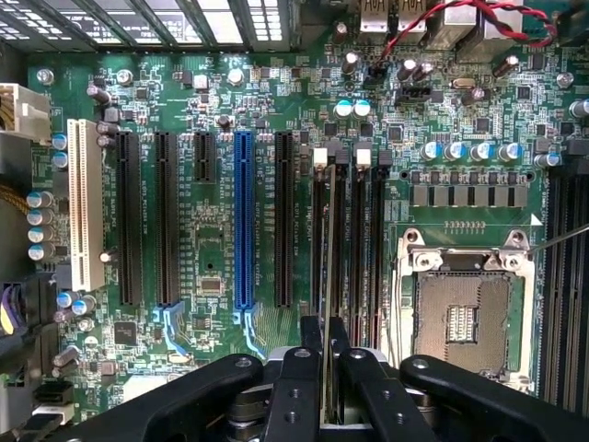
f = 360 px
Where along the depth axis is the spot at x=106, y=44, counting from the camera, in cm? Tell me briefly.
The spot at x=106, y=44 lies at roughly 18.1 cm from the camera.
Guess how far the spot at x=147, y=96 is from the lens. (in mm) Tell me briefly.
The depth of the spot at x=147, y=96 is 189 mm.
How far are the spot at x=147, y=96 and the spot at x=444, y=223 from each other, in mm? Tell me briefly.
A string stretched from the spot at x=147, y=96 to the spot at x=444, y=223 would measure 170 mm.
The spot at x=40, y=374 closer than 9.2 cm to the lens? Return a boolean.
false
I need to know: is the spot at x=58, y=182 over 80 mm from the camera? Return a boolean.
true
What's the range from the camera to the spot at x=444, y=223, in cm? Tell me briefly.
The spot at x=444, y=223 is at a depth of 19.1 cm.
